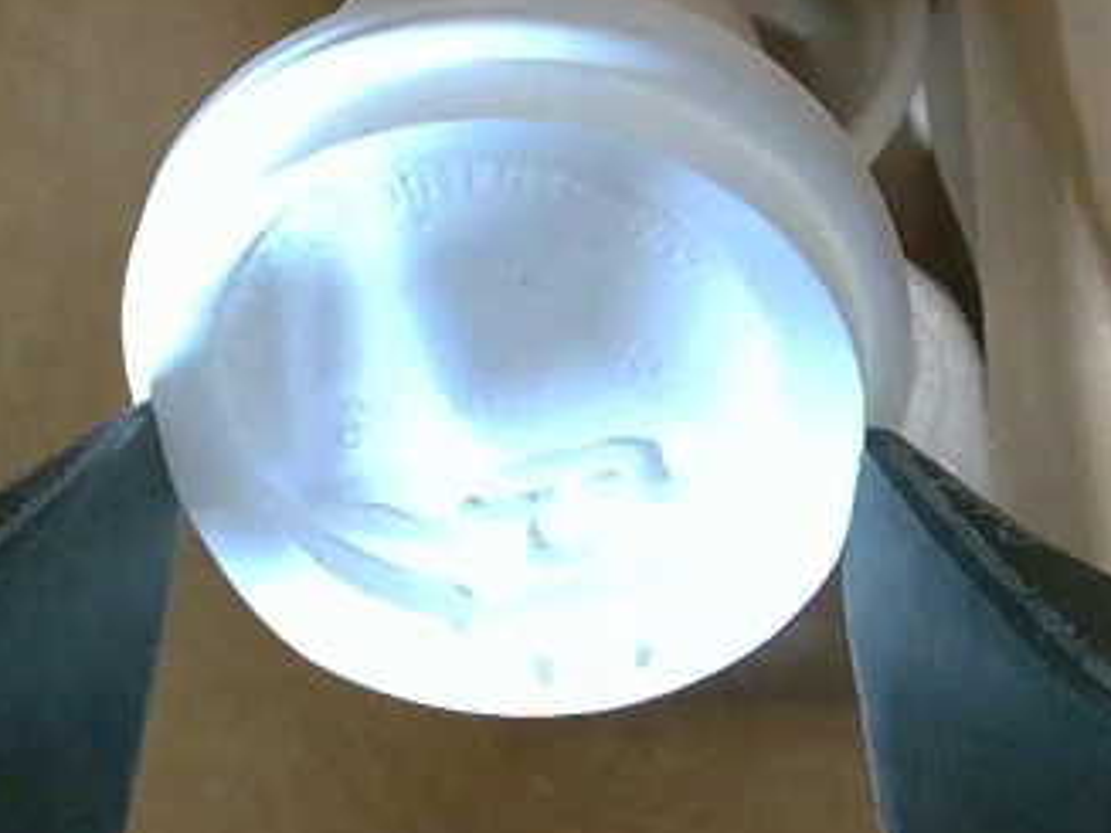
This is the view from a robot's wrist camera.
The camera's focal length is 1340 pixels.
Q1. How wide is the white paper cup from the gripper's point of view? Reply in plain English.
A1. The span of the white paper cup from edge to edge is 79 mm.

Q2. What's the z-distance of the white paper cup from the camera? Reply in plain English.
A2. The z-distance from the camera to the white paper cup is 134 mm.

